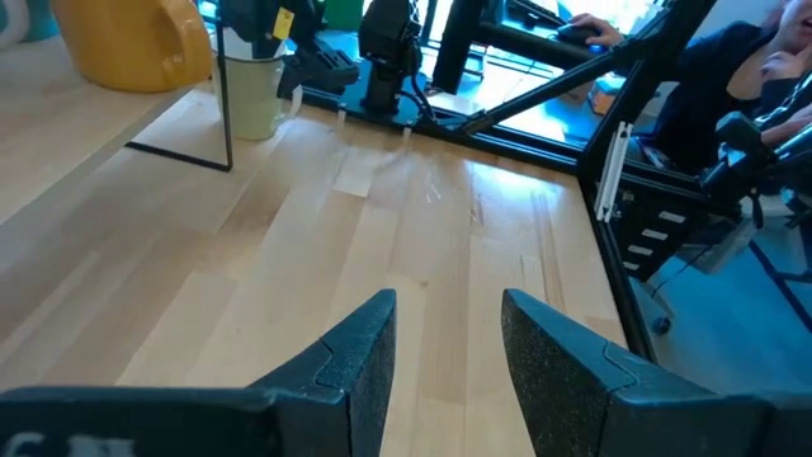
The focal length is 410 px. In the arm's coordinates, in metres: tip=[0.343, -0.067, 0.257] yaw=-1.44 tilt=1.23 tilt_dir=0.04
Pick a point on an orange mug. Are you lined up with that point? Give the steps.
Orange mug: at (136, 39)
Spot straight below the gripper: below the image
Error right in the image ≈ -0.216 m
Error up in the image ≈ 0.265 m
Image right, in the arm's axes = (cos(yaw), sin(yaw)) = (cos(-1.44), sin(-1.44)) = (0.130, -0.991)
Image up, in the arm's axes = (-sin(yaw), cos(yaw)) = (0.991, 0.130)
Move = error right · image right + error up · image up = -0.216 · (0.130, -0.991) + 0.265 · (0.991, 0.130) = (0.235, 0.249) m
New position = tip + move = (0.343, -0.067) + (0.235, 0.249) = (0.578, 0.182) m
Distance to move = √(0.235² + 0.249²) = 0.342 m
Lined up (within 0.02 m)? 0.342 ≥ 0.02, so no
